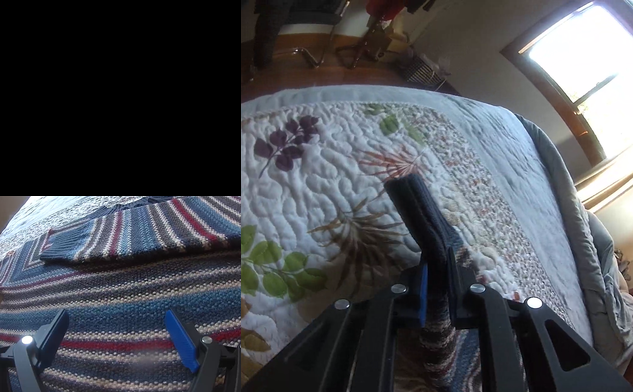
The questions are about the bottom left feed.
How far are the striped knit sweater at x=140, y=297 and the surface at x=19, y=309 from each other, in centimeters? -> 19.8 centimeters
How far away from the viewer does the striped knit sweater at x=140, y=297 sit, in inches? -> 5.7 inches
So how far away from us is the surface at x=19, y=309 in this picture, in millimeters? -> 200 millimeters
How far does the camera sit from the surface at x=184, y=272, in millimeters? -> 140 millimeters
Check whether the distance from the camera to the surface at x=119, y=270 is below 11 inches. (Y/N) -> Y
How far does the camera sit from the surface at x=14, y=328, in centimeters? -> 18.3 centimeters
